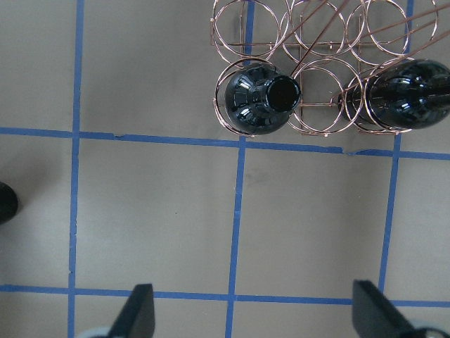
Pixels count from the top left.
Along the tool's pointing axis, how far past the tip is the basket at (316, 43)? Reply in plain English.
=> Along the gripper's pointing direction, the basket at (316, 43) lies ahead of the fingertips by 32.8 cm.
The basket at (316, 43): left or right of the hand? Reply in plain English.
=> For alignment with the basket at (316, 43), the direction of travel is right.
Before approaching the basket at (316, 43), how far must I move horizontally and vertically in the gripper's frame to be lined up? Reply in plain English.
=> Aligning the claw with the basket at (316, 43) in the tool frame takes 11.6 cm right and 21.0 cm up.
